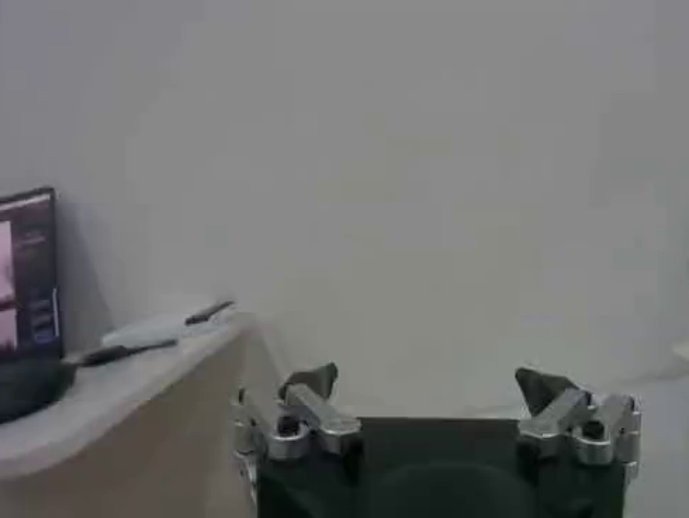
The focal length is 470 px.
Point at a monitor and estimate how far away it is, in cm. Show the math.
Position in the image: (9, 316)
Edge pixels: (2, 198), (10, 360)
Span in the image = sqrt((10 - 2)^2 + (360 - 198)^2) = 162 px
Actual span: about 23.5 cm
Distance = focal length * actual span / span in the image = 470 * 23.5 / 162 = 68.2 cm
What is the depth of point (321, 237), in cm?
64.9
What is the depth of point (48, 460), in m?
0.345
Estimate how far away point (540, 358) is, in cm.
64.2
